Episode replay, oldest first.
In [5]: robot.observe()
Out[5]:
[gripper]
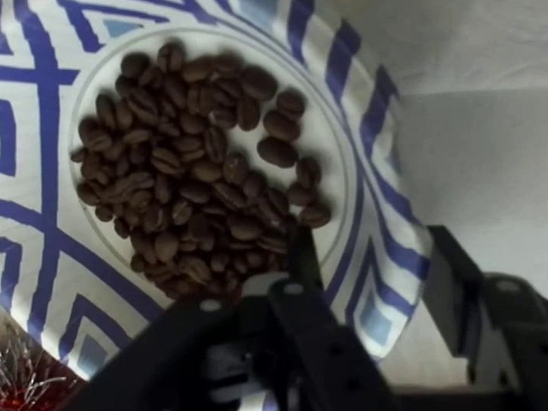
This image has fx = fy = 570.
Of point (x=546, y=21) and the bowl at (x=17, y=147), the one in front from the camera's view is point (x=546, y=21).
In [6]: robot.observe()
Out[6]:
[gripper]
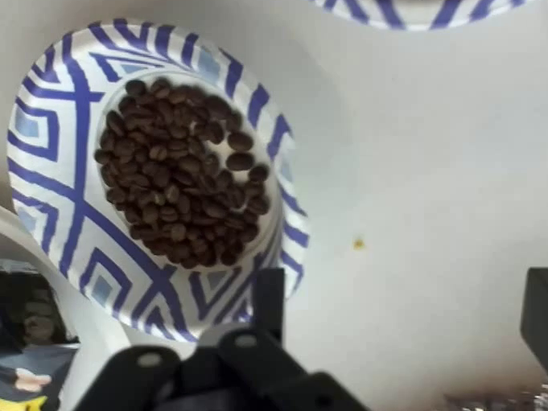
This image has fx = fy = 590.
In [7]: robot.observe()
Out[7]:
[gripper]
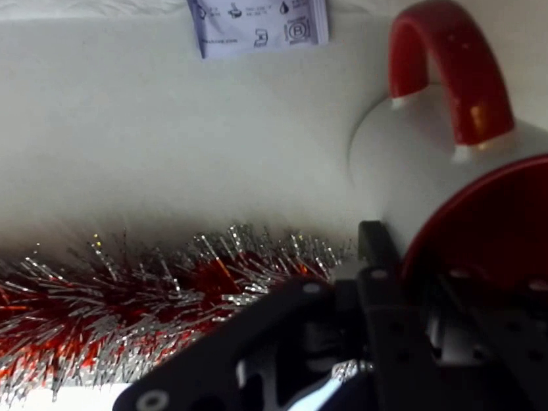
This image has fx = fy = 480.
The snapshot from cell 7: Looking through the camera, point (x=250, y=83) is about twenty-three centimetres away.
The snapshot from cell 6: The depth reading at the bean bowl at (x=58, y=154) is twenty-nine centimetres.
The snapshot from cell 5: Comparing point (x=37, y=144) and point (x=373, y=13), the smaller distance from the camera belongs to point (x=373, y=13).
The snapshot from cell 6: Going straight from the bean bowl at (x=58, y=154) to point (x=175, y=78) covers seven centimetres.
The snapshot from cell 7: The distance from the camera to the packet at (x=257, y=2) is twenty centimetres.
